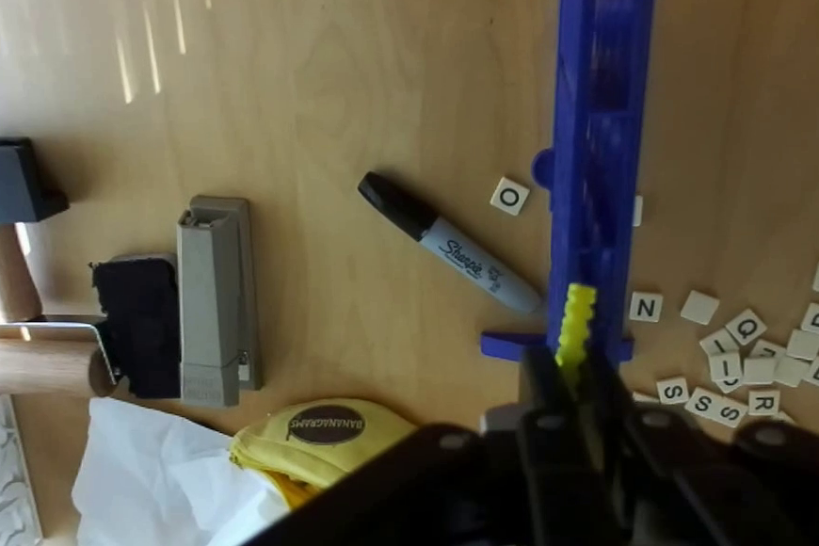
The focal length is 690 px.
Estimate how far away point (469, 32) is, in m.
0.389
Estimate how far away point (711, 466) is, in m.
0.105
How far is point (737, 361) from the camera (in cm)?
44.1
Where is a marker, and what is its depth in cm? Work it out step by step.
Position in the image: (408, 212)
Edges: (363, 177), (535, 311)
Apparent size = sqrt((535 - 363)^2 + (311 - 177)^2) = 218 px
Real size: about 13.6 cm
Distance = focal length * real size / apparent size = 690 * 13.6 / 218 = 43.0 cm
